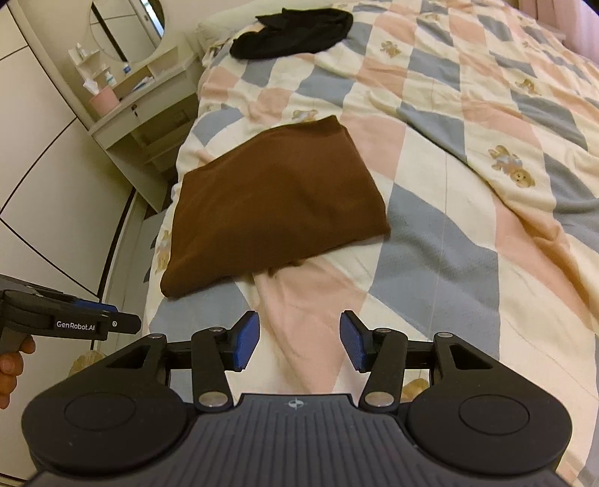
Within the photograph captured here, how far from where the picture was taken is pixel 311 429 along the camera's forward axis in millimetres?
48

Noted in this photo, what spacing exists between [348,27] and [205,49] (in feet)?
2.753

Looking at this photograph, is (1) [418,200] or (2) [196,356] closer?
(2) [196,356]

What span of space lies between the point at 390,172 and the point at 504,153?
0.188 metres

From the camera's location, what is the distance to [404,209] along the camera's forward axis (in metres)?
0.281

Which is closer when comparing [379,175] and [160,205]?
[379,175]

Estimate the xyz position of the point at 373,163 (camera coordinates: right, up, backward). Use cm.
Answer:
(9.3, 11.5, -33.0)

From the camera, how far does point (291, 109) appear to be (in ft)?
1.585

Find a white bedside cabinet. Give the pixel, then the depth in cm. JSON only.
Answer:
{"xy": [146, 112], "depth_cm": 101.8}

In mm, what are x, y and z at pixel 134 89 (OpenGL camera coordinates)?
(-810, 816, -1024)

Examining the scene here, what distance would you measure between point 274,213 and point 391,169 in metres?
0.154

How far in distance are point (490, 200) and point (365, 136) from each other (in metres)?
0.195

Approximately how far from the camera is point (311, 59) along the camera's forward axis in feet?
1.898

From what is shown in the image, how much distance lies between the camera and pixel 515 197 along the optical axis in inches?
10.24

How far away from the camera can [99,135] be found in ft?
3.207

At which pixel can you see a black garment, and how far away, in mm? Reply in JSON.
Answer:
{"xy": [292, 33], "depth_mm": 611}

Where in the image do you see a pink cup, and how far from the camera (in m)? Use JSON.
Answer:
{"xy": [102, 99], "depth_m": 0.945}

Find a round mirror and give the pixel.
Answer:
(127, 26)

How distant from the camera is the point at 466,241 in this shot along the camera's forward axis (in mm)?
248

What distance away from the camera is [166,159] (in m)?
1.435

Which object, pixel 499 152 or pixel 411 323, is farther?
pixel 499 152
